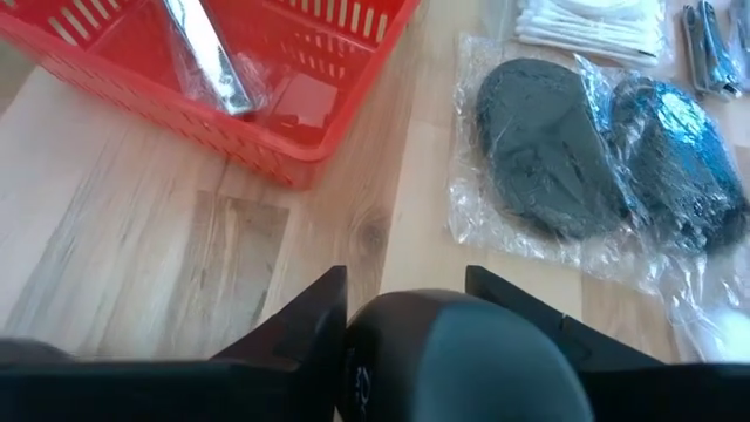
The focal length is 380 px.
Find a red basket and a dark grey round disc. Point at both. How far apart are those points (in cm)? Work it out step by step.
Red basket: pixel (100, 41), depth ≈ 18.1 cm
Dark grey round disc: pixel (543, 145), depth ≈ 17.7 cm
Offset in the image plane ≈ 21.8 cm
Depth offset = 18.1 - 17.7 = 0.4 cm
Distance = √(offset in the image plane² + depth offset²) = √(21.8² + 0.4²) = 21.8 cm
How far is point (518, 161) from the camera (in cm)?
17.4
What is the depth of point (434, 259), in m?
0.17
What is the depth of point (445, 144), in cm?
18.8
